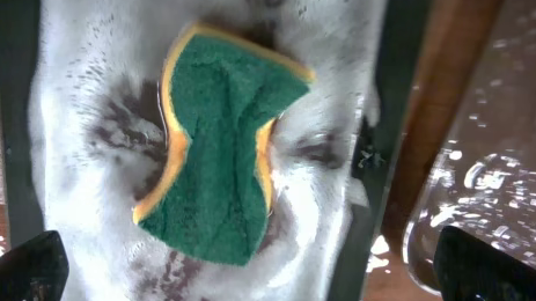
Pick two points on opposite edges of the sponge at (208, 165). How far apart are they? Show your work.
Real size: about 11.6 cm
Endpoints: (182, 250), (248, 41)
Size in pixels = sqrt((248 - 182)^2 + (250 - 41)^2) = 219 px
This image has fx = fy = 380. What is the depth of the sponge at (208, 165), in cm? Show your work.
Distance from the camera = focal length * real size / size in pixels = 380 * 11.6 / 219 = 20.1 cm
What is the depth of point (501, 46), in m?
0.223
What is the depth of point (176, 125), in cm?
18.7
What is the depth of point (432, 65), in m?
0.222
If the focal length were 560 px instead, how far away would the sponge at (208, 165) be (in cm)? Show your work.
Distance from the camera = focal length * real size / size in pixels = 560 * 11.6 / 219 = 29.7 cm
